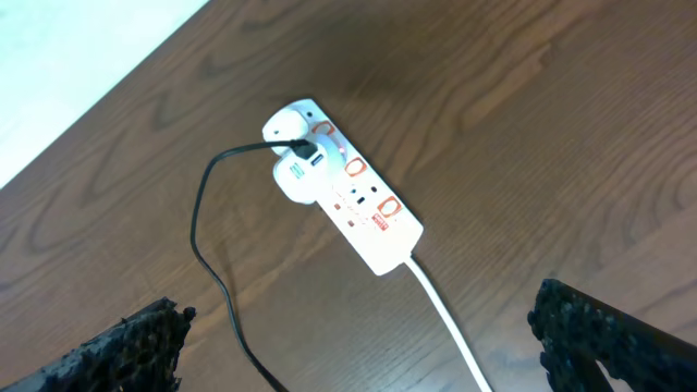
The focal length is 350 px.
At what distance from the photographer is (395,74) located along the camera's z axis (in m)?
0.398

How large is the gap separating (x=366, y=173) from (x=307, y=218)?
0.085 meters

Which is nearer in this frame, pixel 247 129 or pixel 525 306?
pixel 525 306

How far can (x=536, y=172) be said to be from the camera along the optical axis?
0.349m

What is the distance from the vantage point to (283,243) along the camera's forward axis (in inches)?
15.53

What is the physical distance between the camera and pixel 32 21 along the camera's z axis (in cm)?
36.4

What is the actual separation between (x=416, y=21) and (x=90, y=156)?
17.81 inches

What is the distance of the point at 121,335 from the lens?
2.88 inches

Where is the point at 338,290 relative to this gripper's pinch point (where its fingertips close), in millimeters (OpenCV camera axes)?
(-7, 66, 279)

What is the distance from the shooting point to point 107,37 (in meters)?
0.423

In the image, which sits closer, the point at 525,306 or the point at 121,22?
the point at 525,306

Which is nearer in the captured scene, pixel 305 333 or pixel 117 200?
pixel 305 333

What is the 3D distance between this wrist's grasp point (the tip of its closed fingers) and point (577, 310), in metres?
0.055

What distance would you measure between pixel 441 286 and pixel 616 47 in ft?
0.977

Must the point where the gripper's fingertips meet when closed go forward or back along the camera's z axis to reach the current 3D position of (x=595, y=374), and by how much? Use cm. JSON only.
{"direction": "back", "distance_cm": 2.5}

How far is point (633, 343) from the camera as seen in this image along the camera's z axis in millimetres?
63

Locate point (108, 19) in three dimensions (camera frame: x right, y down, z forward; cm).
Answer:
(-27.6, -20.5, 40.8)

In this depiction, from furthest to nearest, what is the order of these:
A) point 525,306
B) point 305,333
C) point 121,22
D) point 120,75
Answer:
point 120,75
point 121,22
point 305,333
point 525,306

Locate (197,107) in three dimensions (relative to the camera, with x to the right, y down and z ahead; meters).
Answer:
(-0.187, -0.111, 0.446)

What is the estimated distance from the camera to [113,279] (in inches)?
17.07

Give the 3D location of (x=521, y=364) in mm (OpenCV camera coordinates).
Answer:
(164, 158, 326)

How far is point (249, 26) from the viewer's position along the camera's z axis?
44.8 cm

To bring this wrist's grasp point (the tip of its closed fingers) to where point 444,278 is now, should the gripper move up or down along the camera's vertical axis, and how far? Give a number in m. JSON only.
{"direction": "down", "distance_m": 0.049}

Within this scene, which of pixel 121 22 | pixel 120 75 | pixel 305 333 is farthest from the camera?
pixel 120 75

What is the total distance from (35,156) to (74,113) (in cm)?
8.7

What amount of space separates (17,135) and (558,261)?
2.125 feet

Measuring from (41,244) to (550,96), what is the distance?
2.111 ft
